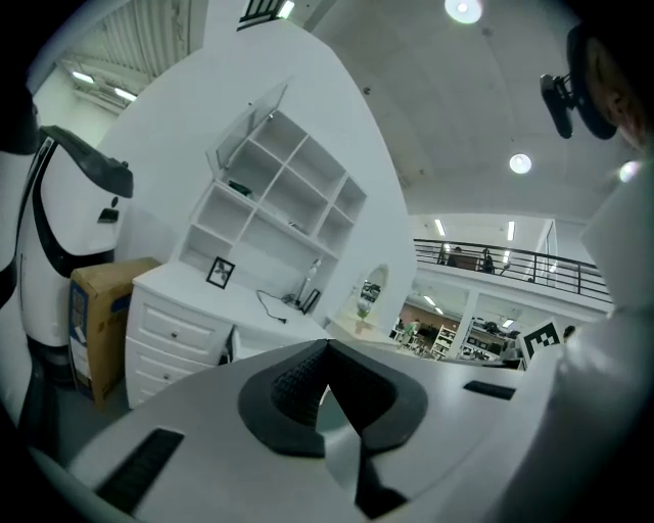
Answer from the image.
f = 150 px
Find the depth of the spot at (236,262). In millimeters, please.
1009 mm

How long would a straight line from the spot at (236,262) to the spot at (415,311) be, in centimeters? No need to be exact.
739 cm

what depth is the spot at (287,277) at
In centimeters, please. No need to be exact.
124 cm

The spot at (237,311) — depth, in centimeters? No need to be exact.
61 cm

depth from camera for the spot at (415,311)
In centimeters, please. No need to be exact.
627 cm

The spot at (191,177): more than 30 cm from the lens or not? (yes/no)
yes

